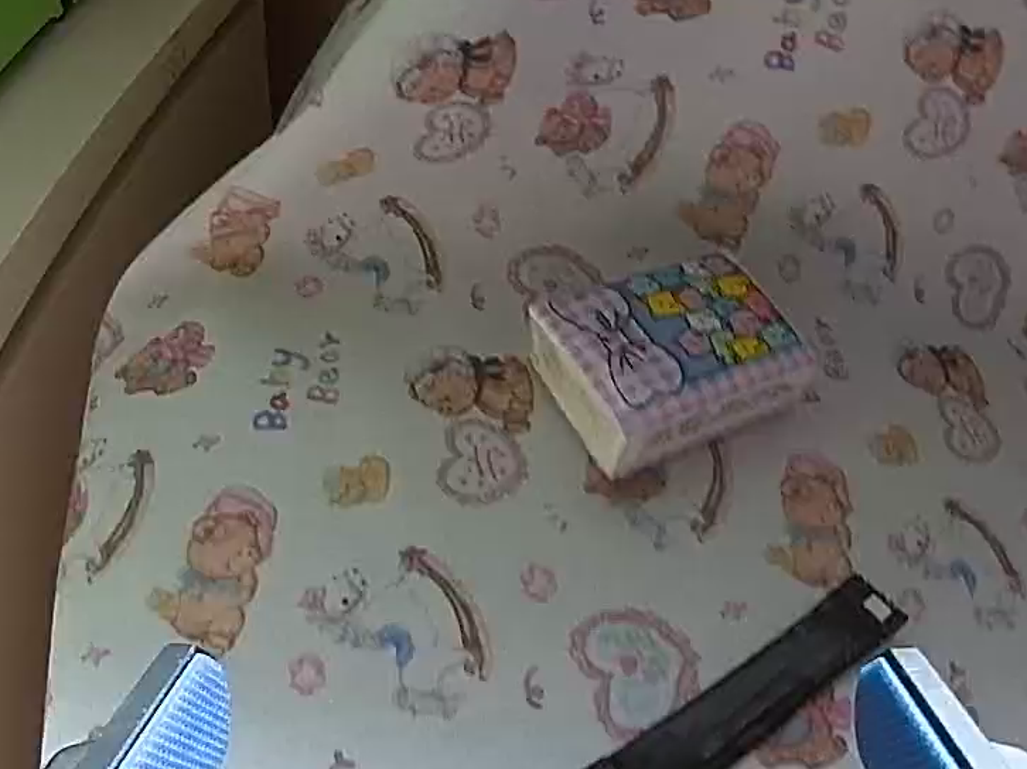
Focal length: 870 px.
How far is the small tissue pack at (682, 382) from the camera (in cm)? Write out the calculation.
Actual size ≈ 5.6 cm
Opposite edges: (637, 271), (707, 444)
Apparent size = √((707 - 637)² + (444 - 271)²) = 187 px
Distance from the camera = focal length × actual size / apparent size = 870 × 5.6 / 187 = 26.1 cm
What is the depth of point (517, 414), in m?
0.260
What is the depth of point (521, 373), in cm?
27.0
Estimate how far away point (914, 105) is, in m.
0.265
